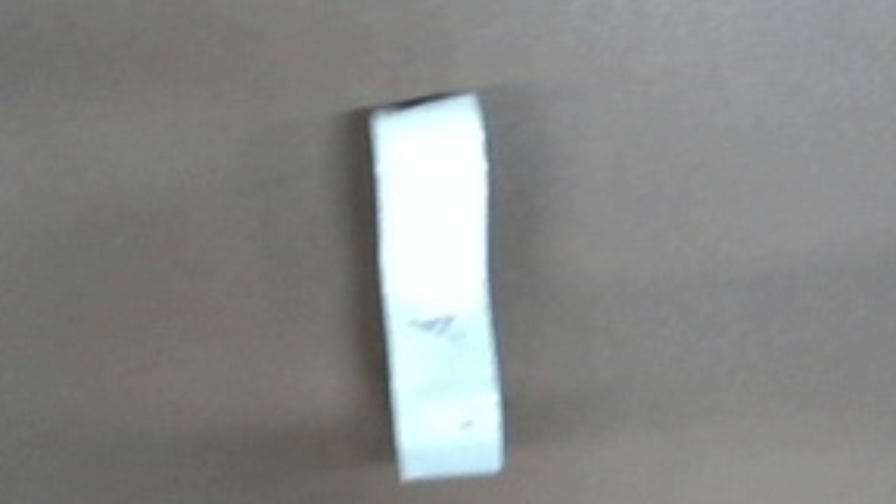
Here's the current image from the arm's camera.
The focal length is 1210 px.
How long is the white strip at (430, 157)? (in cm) 6.9 cm
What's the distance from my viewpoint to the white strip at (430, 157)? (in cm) 21.5 cm
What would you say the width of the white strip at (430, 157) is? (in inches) 0.7 in
